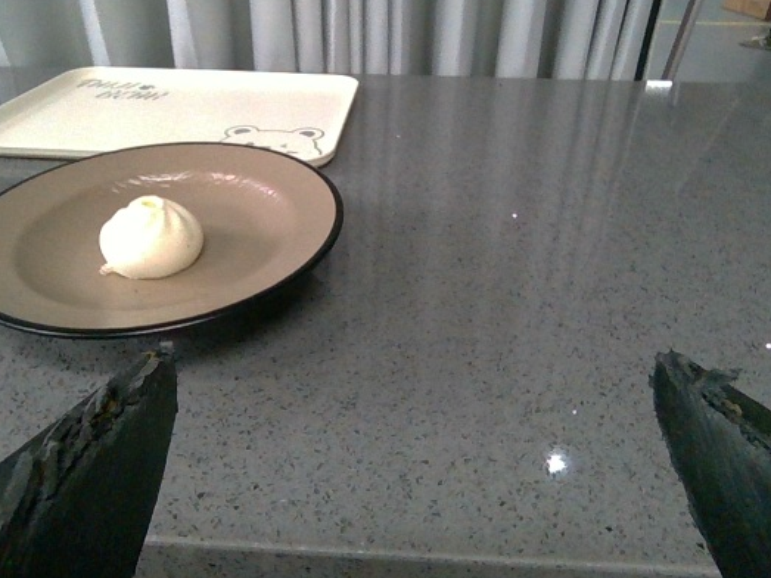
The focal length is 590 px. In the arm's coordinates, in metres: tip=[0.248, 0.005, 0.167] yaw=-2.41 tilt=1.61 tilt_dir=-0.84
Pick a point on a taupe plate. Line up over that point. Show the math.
Taupe plate: at (24, 261)
Where the gripper would land: below the picture
Error right in the picture ≈ -0.202 m
Error up in the picture ≈ 0.209 m
Picture right, in the arm's axes = (cos(yaw), sin(yaw)) = (cos(-2.41), sin(-2.41)) = (-0.744, -0.668)
Picture up, in the arm's axes = (-sin(yaw), cos(yaw)) = (0.668, -0.744)
Move = error right × picture right + error up × picture up = -0.202 × (-0.744, -0.668) + 0.209 × (0.668, -0.744) = (0.290, -0.021) m
Target = tip + move = (0.248, 0.005) + (0.290, -0.021) = (0.538, -0.016) m
Length of the move = √(0.290² + (-0.021)²) = 0.291 m
Lined up before the move (within 0.02 m)? 0.291 ≥ 0.02, so no
